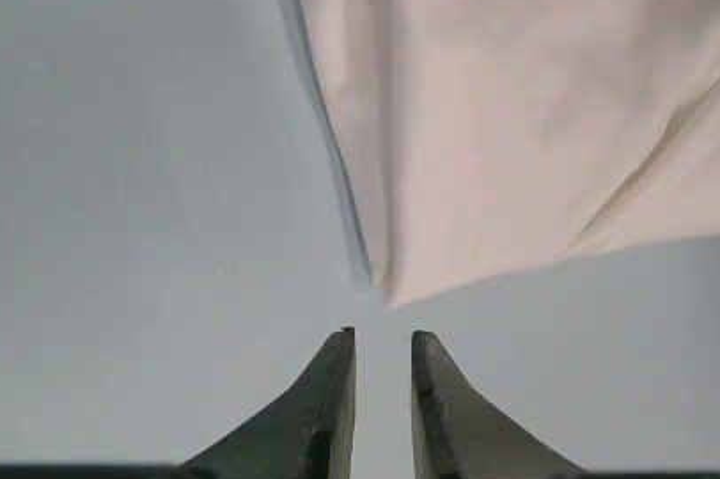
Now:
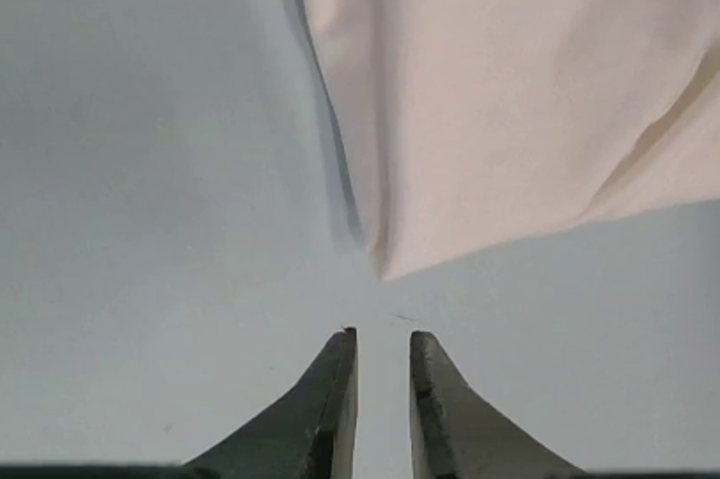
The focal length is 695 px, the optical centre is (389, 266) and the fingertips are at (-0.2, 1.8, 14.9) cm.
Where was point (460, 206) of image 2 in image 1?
[456, 242]
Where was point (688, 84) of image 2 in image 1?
[658, 142]
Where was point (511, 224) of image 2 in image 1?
[502, 258]
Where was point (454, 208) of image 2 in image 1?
[451, 244]
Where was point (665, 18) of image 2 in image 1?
[633, 87]
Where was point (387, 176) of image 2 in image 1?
[392, 217]
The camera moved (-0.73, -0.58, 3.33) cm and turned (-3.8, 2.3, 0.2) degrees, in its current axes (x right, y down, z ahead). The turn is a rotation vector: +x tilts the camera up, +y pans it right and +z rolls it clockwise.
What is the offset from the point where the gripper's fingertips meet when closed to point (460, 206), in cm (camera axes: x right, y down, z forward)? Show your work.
In image 1: (456, 242)
Lens distortion: small
Corrected for the turn = (456, 242) rotated by (3.8, -2.3, -0.2) degrees = (428, 196)
Disparity in x = 428 − 460 = -32 px
Pixels from centre = 428 − 389 = 39 px
Depth = (focal length × move right − pixels from centre × move ahead) / disparity = (695 × (-0.73) − 39 × 3.33) / (-32) = (-507.35 − 129.87) / (-32) = -637.22 / (-32) = 19.9 cm
Right of the camera = (x − centre x) × depth / focal length = (460 − 389) × 19.9 / 695 = 2.0 cm
Down from the camera = (y − centre y) × depth / focal length = (206 − 266) × 19.9 / 695 = -1.7 cm
From the fingertips = (right, down, depth) − fingertips = (2.0, -1.7, 19.9) − (-0.2, 1.8, 14.9) = (2.2, -3.5, 5.0) cm
Between the fingers? no
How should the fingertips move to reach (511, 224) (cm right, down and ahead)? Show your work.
In image 1: (502, 258)
Lens distortion: small
Corrected for the turn = (502, 258) rotated by (3.8, -2.3, -0.2) degrees = (474, 212)
Disparity in x = 474 − 511 = -37 px
Pixels from centre = 474 − 389 = 85 px
Depth = (focal length × move right − pixels from centre × move ahead) / disparity = (695 × (-0.73) − 85 × 3.33) / (-37) = (-507.35 − 283.05) / (-37) = -790.4 / (-37) = 21.4 cm
Right of the camera = (x − centre x) × depth / focal length = (511 − 389) × 21.4 / 695 = 3.8 cm
Down from the camera = (y − centre y) × depth / focal length = (224 − 266) × 21.4 / 695 = -1.3 cm
From the fingertips = (right, down, depth) − fingertips = (3.8, -1.3, 21.4) − (-0.2, 1.8, 14.9) = (4.0, -3.1, 6.5) cm
Between the fingers? no
